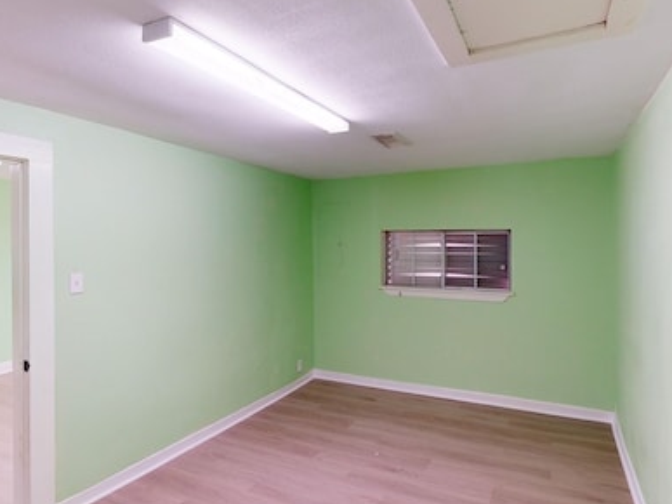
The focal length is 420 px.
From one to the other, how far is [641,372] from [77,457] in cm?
336

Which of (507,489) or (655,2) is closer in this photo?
(655,2)

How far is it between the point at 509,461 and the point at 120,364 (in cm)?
276

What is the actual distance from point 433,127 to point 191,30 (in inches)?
64.7

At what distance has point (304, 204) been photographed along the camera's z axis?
4765 mm

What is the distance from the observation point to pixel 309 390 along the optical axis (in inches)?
178

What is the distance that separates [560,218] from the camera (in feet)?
12.2

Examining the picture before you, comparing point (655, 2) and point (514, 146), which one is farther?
point (514, 146)

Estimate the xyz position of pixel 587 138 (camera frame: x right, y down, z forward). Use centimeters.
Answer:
(181, -82, 290)

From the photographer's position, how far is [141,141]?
2908 millimetres

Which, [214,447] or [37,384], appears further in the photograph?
[214,447]

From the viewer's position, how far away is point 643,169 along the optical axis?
2278 millimetres

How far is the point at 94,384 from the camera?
2.65 meters

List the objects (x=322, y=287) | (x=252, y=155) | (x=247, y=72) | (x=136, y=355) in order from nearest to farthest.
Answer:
1. (x=247, y=72)
2. (x=136, y=355)
3. (x=252, y=155)
4. (x=322, y=287)

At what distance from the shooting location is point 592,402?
365 cm

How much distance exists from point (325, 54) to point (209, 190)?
7.00 ft

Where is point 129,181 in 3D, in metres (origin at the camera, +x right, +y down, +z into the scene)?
(-1.38, -0.48, 2.84)

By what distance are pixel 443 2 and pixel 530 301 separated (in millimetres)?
3267

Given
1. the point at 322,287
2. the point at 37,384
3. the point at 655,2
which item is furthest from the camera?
the point at 322,287

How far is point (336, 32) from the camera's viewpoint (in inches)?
57.0

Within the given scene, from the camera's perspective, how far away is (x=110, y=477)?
273 cm

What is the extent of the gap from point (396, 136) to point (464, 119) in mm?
550

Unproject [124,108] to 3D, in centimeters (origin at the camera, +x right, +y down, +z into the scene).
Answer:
(-116, -79, 232)
